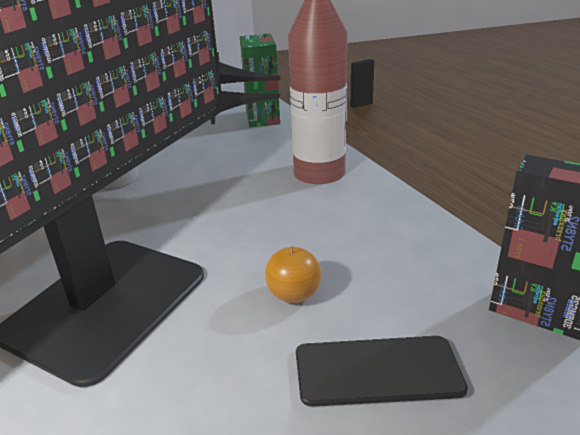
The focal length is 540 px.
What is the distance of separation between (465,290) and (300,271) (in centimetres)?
20.3

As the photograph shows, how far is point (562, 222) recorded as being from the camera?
53.3 cm

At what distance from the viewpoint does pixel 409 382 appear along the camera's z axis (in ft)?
1.752

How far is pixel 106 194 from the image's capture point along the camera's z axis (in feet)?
2.925

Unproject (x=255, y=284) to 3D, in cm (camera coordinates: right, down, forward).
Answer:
(-4.4, 8.4, 67.9)

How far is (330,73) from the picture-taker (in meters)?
0.794

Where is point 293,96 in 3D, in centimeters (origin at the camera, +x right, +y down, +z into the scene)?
(0.5, -18.7, 83.3)

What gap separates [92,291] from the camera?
0.637m

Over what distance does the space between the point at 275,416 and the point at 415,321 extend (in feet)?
0.650

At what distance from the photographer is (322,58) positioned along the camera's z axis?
2.556 feet

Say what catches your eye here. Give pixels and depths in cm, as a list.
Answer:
- phone (378, 371): 54.6 cm
- monitor (24, 110): 48.8 cm
- box (560, 243): 54.4 cm

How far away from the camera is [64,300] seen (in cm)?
64.9

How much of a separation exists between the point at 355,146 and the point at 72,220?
2.049 meters

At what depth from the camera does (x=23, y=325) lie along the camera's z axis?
2.014 ft

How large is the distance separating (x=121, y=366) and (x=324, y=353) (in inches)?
8.54
